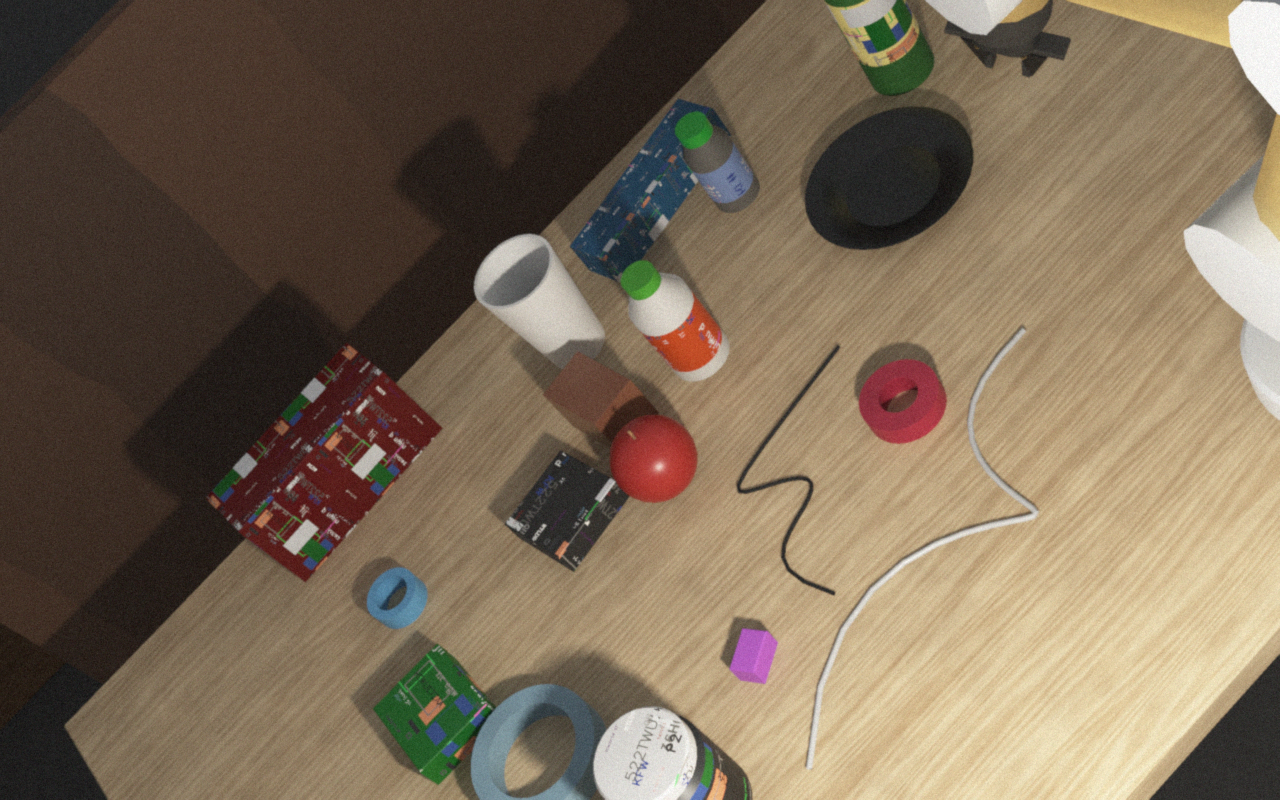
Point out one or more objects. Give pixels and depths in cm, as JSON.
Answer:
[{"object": "block", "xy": [753, 656], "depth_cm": 131.3}, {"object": "box", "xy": [641, 199], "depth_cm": 160.1}]

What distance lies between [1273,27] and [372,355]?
1.229 metres

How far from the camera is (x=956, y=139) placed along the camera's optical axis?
59.02 inches

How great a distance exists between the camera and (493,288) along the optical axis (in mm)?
1548

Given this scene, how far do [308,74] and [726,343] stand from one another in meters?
0.513

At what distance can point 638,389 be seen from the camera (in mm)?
1483

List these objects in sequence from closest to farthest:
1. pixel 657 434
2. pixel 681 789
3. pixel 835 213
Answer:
pixel 681 789, pixel 657 434, pixel 835 213

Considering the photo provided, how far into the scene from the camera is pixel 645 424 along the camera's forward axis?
1.425 meters

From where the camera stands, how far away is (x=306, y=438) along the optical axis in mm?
1552

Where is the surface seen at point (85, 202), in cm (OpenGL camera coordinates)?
(-50.7, 18.0, -164.5)

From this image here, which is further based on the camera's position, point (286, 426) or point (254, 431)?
point (254, 431)

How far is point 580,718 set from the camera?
1353mm

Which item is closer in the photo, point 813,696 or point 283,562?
point 813,696

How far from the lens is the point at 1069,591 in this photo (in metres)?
1.247

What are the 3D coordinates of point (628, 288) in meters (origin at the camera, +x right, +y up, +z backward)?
(-0.009, 0.089, -1.436)

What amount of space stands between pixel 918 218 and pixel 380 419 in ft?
1.620

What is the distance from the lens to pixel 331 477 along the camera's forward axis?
156.6 centimetres

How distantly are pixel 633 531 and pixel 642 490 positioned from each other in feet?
0.169
